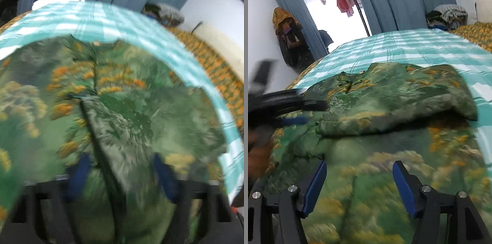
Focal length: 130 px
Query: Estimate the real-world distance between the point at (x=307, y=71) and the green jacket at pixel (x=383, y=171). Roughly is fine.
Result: 972 mm
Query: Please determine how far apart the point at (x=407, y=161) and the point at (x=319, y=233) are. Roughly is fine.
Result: 145 mm
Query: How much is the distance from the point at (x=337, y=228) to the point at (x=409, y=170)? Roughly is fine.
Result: 112 mm
